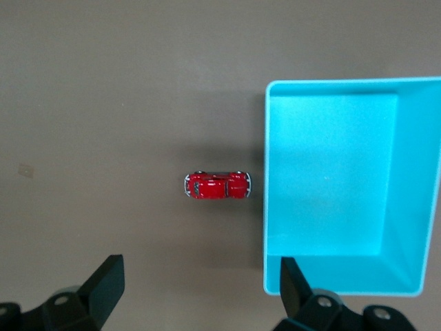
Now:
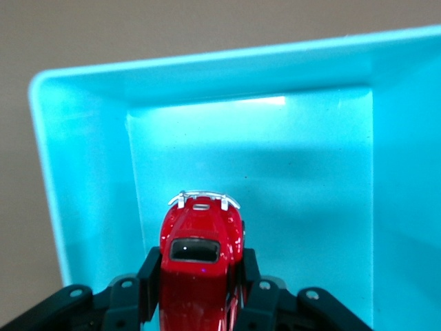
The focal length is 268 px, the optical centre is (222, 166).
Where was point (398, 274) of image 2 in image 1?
[403, 185]
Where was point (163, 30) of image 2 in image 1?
[293, 54]
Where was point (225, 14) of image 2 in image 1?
[327, 49]
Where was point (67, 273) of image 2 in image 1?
[267, 169]
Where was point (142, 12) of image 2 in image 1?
[283, 44]
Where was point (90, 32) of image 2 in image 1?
[252, 52]
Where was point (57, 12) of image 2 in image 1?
[235, 39]
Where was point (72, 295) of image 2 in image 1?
on the gripper
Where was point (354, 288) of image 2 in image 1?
[377, 199]
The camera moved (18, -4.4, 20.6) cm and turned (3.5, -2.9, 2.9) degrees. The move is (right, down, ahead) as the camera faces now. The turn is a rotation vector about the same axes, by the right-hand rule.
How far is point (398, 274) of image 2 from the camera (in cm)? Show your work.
Match in image 1: (403, 185)
Lens distortion: small
Without the rotation = (403, 185) rotated by (-3.5, 2.9, -2.9) degrees = (426, 193)
Disparity in y = 193 − 274 = -81 px
Pixels from centre = 193 − 166 = 27 px
Depth = (focal length × move down − pixels from centre × move ahead) ÷ disparity = (268 × (-4.4) − 27 × 20.6) ÷ (-81) = (-1179.2 − 556.2) ÷ (-81) = -1735.4 ÷ (-81) = 21.4 cm
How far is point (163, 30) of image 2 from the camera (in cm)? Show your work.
Match in image 1: (293, 54)
Lens distortion: small
Without the rotation = (293, 54) rotated by (-3.5, 2.9, -2.9) degrees = (301, 68)
Disparity in x = 301 − 163 = 138 px
Pixels from centre = 301 − 222 = 79 px
Depth = (focal length × move right − pixels from centre × move ahead) ÷ disparity = (268 × 18 − 79 × 20.6) ÷ 138 = (4824 − 1627.4) ÷ 138 = 3196.6 ÷ 138 = 23.2 cm
